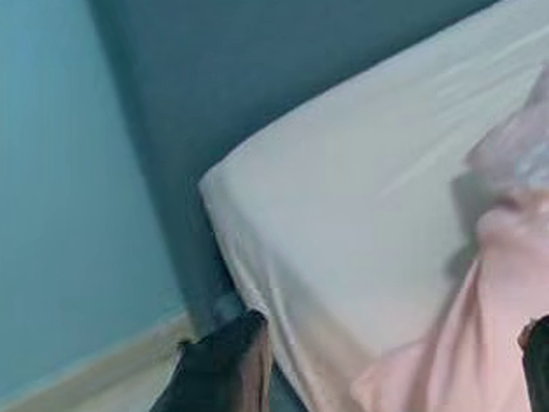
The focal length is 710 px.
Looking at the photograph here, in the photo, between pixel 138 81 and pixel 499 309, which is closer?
pixel 499 309

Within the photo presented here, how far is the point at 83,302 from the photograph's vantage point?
3.039 feet

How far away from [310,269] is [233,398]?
517mm

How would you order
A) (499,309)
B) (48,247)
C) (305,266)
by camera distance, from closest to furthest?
(499,309) < (305,266) < (48,247)

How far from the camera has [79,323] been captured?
94.3 cm

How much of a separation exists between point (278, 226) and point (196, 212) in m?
0.184

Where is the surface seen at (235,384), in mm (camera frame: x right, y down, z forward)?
(-4, 21, 82)

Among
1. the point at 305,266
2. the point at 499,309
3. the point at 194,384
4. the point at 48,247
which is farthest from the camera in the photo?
the point at 48,247

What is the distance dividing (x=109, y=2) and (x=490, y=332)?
42.6cm

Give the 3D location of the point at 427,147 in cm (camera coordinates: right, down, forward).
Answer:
(14.9, -5.6, 68.4)

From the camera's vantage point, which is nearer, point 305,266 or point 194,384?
point 194,384

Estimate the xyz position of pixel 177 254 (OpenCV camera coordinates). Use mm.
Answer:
(-113, 58, 855)

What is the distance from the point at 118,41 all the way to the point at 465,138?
1.099 feet

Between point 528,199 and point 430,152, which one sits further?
point 430,152

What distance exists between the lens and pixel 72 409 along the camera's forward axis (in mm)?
1022

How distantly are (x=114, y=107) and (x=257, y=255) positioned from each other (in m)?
0.273

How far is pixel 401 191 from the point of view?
0.643 meters

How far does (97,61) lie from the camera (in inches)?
29.85

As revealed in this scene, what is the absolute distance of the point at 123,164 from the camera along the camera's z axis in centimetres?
84.2

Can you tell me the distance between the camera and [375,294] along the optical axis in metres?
0.555

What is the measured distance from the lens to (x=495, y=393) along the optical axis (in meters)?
0.351

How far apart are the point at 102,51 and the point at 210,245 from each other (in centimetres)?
24.0

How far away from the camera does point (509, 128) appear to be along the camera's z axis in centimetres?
53.6
